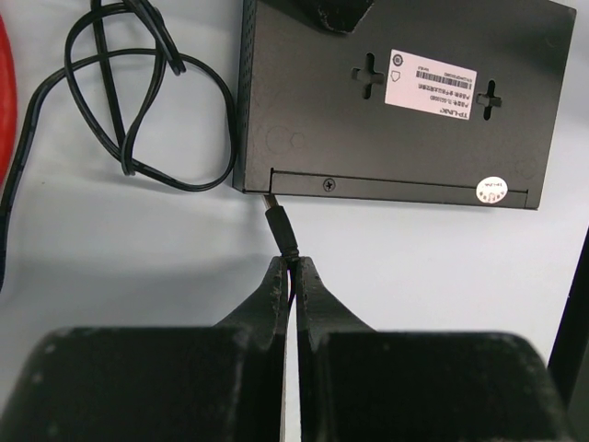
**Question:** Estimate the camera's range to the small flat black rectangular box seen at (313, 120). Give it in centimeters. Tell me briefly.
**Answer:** The small flat black rectangular box seen at (313, 120) sits about 13.6 centimetres away.

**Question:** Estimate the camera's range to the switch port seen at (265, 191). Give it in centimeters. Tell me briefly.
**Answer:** Its depth is about 13.6 centimetres.

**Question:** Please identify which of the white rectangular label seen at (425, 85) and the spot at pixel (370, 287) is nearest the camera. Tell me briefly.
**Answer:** The white rectangular label seen at (425, 85), I think.

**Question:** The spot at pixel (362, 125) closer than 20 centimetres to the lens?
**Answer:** yes

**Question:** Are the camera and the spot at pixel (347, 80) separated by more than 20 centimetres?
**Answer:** no

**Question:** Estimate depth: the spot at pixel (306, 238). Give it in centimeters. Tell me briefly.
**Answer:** 16.8 centimetres.

